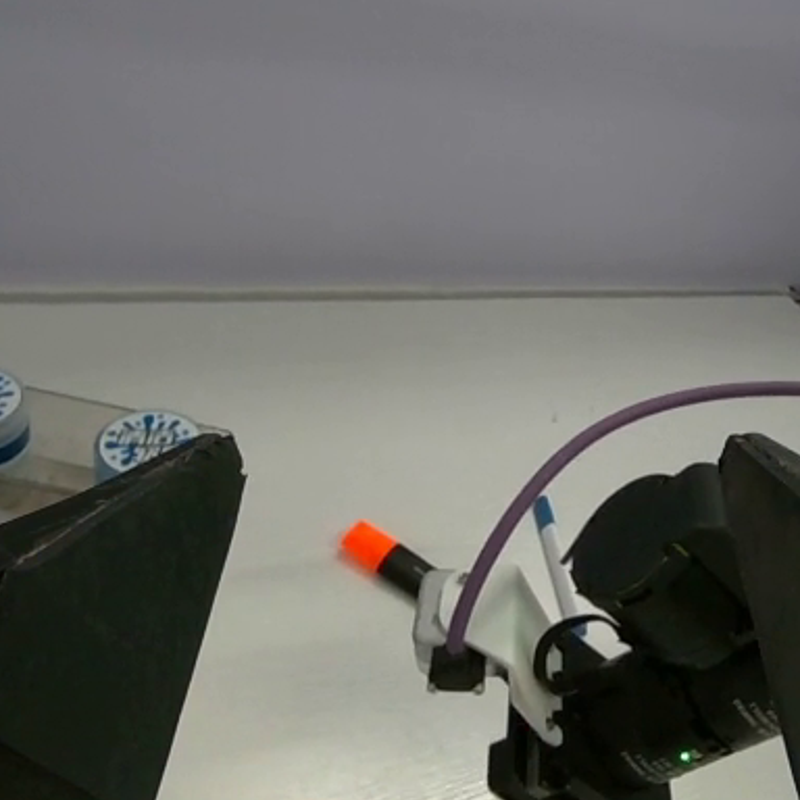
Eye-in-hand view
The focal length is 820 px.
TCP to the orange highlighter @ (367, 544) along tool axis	170 millimeters
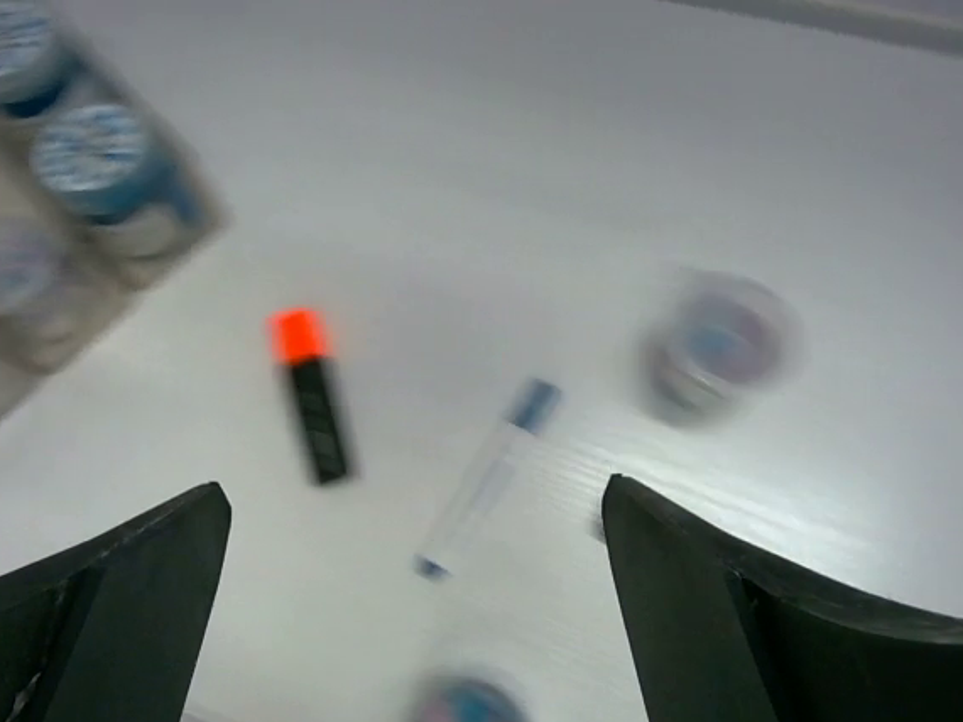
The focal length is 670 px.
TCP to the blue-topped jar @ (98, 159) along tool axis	261 millimeters
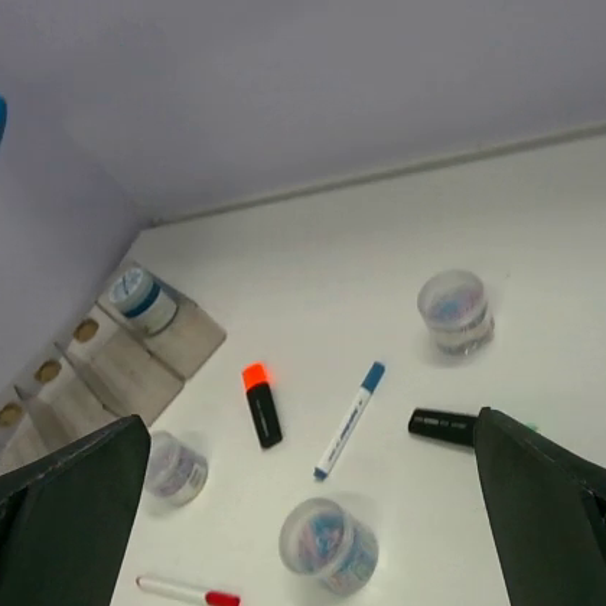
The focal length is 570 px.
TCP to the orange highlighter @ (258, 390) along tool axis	268 millimeters
